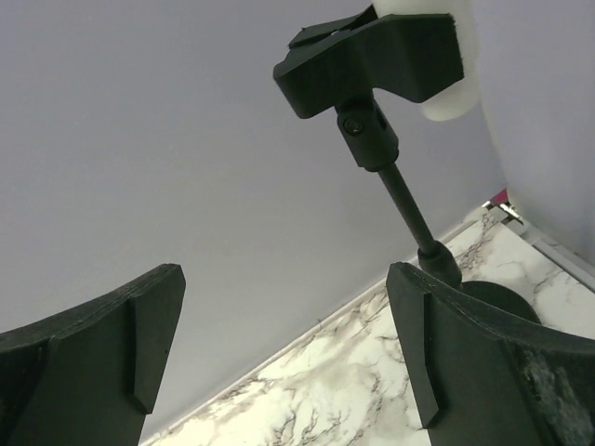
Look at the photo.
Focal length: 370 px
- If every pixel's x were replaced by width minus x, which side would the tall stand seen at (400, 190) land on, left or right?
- Left
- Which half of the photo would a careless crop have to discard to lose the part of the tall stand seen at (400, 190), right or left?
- Right
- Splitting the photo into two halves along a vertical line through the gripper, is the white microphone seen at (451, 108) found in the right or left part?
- Right
